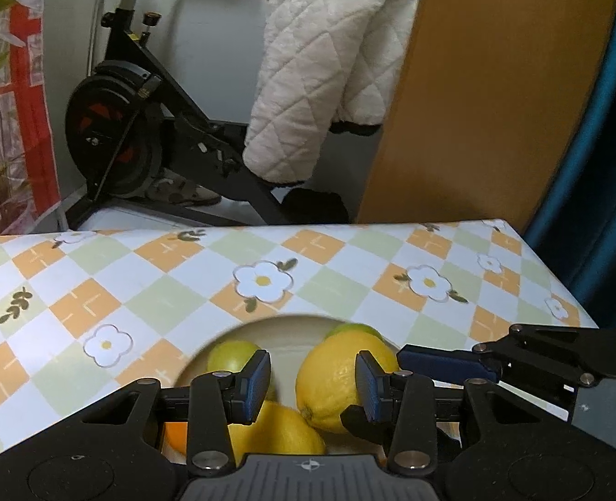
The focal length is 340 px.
<question>Looking at this photo, is pixel <485, 425> or pixel <445, 281> farther from where the picture was taken?</question>
<answer>pixel <445, 281></answer>
<question>How much is the distance from pixel <389, 113> to pixel <485, 425> (cm)? Digits only.</question>
<answer>54.0</answer>
<question>How far is pixel <419, 143> from where the picture was taken (cm)? Digits only.</question>
<answer>53.1</answer>
<question>Depth estimate for pixel <328, 14>, please. (in cm) Digits only.</question>
<answer>54.0</answer>
<question>Tell me the distance from the viewpoint to pixel <259, 263>. (in cm) Digits only.</question>
<answer>35.0</answer>
<question>In this picture, how far from the camera is pixel <506, 120> (cm)? Digits only.</question>
<answer>46.0</answer>
